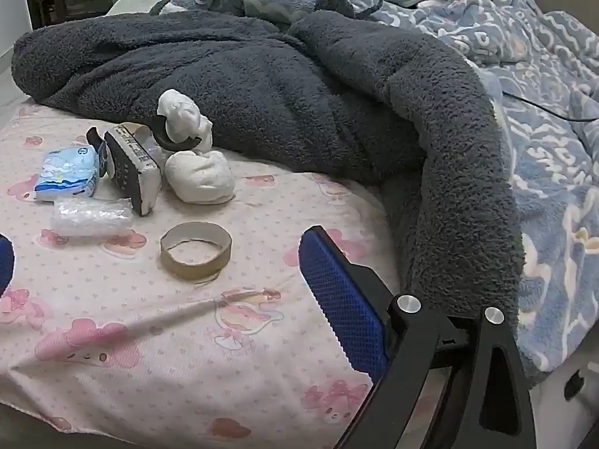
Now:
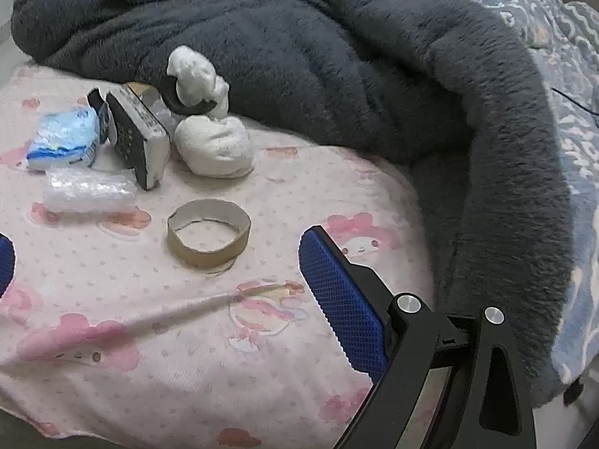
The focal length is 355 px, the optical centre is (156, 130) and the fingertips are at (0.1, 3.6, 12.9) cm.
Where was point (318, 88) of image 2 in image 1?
[292, 122]
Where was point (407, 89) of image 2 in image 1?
[372, 118]
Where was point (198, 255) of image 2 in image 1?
[187, 268]
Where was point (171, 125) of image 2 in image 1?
[161, 159]
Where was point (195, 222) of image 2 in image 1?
[184, 242]
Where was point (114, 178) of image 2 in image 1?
[113, 206]
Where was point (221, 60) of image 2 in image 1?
[205, 99]
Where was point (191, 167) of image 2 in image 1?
[179, 195]
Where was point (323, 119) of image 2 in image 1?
[297, 149]
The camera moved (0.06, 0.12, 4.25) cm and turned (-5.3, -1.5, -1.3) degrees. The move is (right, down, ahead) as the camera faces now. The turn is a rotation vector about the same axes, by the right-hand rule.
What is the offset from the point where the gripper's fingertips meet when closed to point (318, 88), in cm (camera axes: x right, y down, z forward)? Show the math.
Same point in image 1: (292, 122)
Lens distortion: too large to triangulate
Depth ≈ 30.6 cm
Right of the camera ≈ 15.2 cm
Down from the camera ≈ -4.0 cm
Offset = (right, down, depth) − fingertips = (15.2, -4.0, 30.6) − (0.1, 3.6, 12.9) = (15.1, -7.6, 17.7) cm
Is that point where the fingertips would close? no
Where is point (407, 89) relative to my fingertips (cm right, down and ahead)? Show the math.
Same point in image 1: (372, 118)
Lens distortion: too large to triangulate
Depth ≈ 25.2 cm
Right of the camera ≈ 22.0 cm
Down from the camera ≈ -3.6 cm
Offset = (right, down, depth) − fingertips = (22.0, -3.6, 25.2) − (0.1, 3.6, 12.9) = (21.9, -7.2, 12.3) cm
Is that point where the fingertips would close? no
